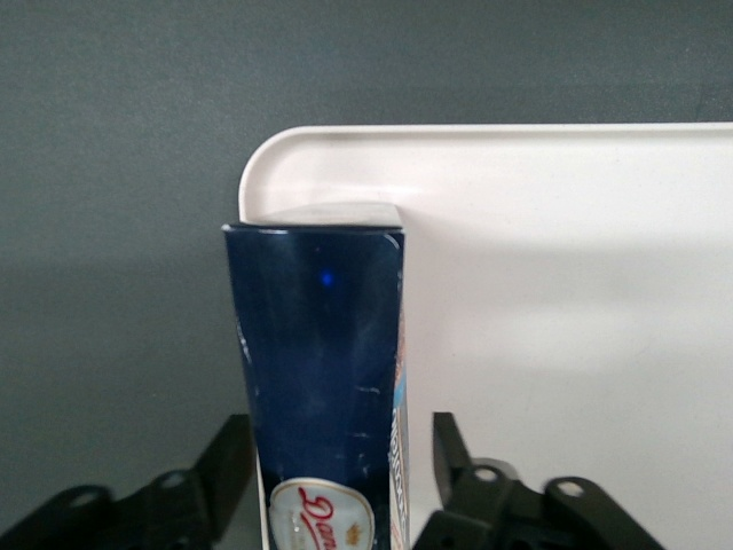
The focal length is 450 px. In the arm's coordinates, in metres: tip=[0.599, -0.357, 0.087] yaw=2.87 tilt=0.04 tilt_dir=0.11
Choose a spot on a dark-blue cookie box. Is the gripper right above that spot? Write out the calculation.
Dark-blue cookie box: at (321, 344)
Where the gripper would land: (336, 423)
Gap right in the picture ≈ 0.001 m
Gap up in the picture ≈ 0.044 m
Picture right, in the arm's axes = (cos(yaw), sin(yaw)) = (cos(2.87), sin(2.87)) = (-0.963, 0.268)
Picture up, in the arm's axes = (-sin(yaw), cos(yaw)) = (-0.268, -0.963)
Move = gap right · picture right + gap up · picture up = 0.001 · (-0.963, 0.268) + 0.044 · (-0.268, -0.963) = (-0.013, -0.042) m
Goal = tip + move = (0.599, -0.357) + (-0.013, -0.042) = (0.586, -0.399) m
Distance to move = √((-0.013)² + (-0.042)²) = 0.044 m
Lined up (within 0.02 m)? 0.044 ≥ 0.02, so no
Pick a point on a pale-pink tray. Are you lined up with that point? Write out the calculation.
Pale-pink tray: at (573, 288)
Where the gripper would land: (336, 423)
Gap right in the picture ≈ 0.113 m
Gap up in the picture ≈ 0.036 m
Picture right, in the arm's axes = (cos(yaw), sin(yaw)) = (cos(2.87), sin(2.87)) = (-0.963, 0.268)
Picture up, in the arm's axes = (-sin(yaw), cos(yaw)) = (-0.268, -0.963)
Move = gap right · picture right + gap up · picture up = 0.113 · (-0.963, 0.268) + 0.036 · (-0.268, -0.963) = (-0.118, -0.004) m
Goal = tip + move = (0.599, -0.357) + (-0.118, -0.004) = (0.481, -0.361) m
Distance to move = √((-0.118)² + (-0.004)²) = 0.118 m
Lined up (within 0.02 m)? 0.118 ≥ 0.02, so no
